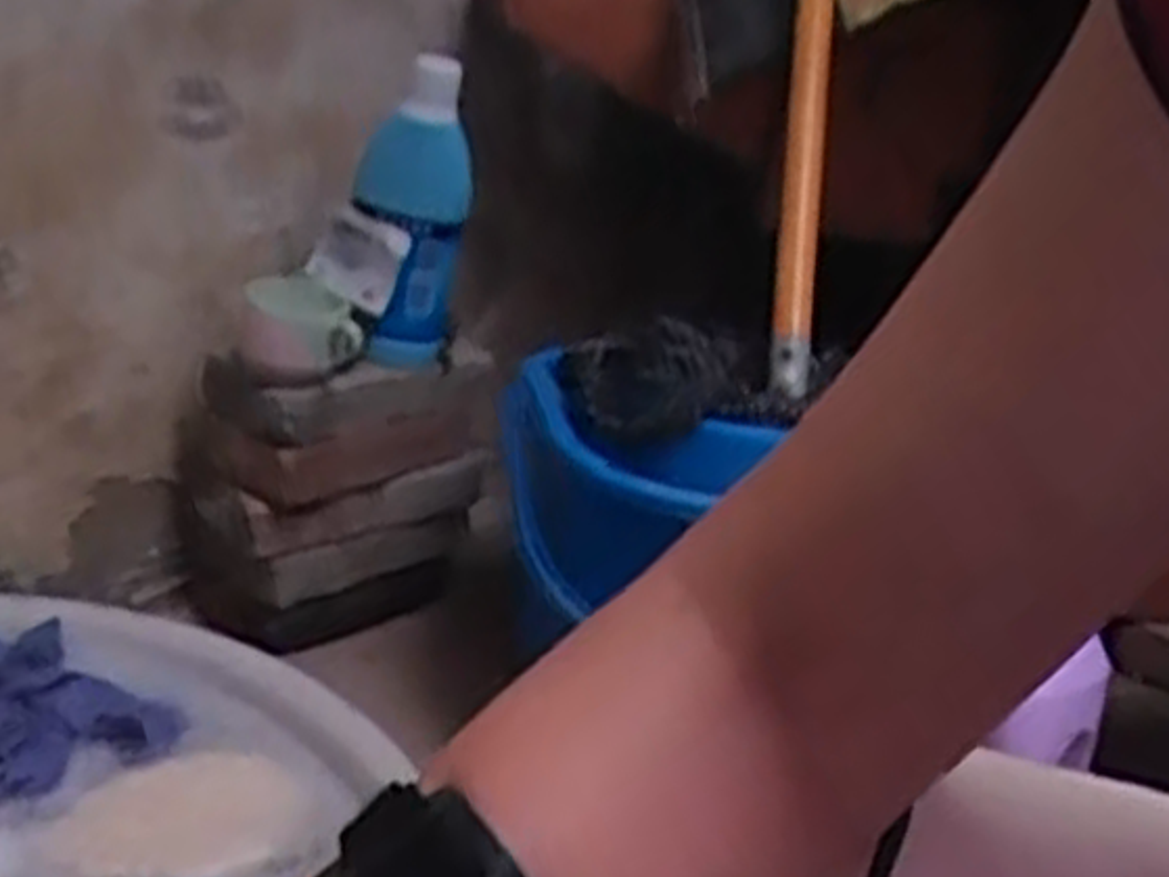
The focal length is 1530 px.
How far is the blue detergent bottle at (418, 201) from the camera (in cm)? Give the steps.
Edge pixels: (434, 53), (382, 365)
Real size: about 25.9 cm
Apparent size = sqrt((434 - 382)^2 + (365 - 53)^2) = 316 px
Depth = focal length * real size / apparent size = 1530 * 25.9 / 316 = 125.4 cm
